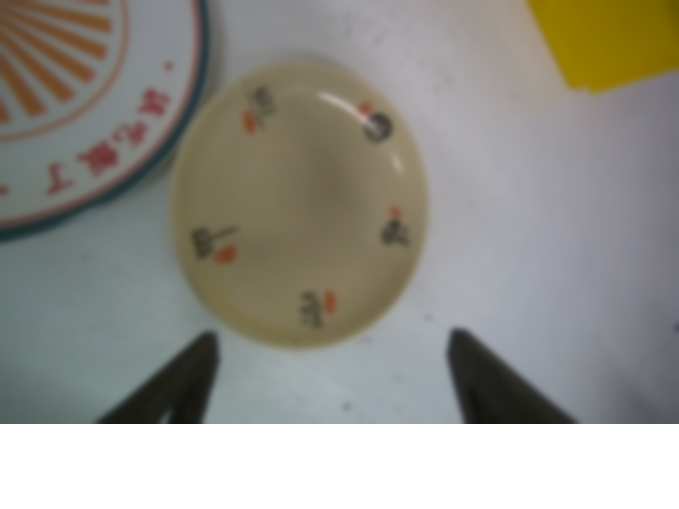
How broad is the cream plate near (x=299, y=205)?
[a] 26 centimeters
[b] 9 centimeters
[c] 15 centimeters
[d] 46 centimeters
c

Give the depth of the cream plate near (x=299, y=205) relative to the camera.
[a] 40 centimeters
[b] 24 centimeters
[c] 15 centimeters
c

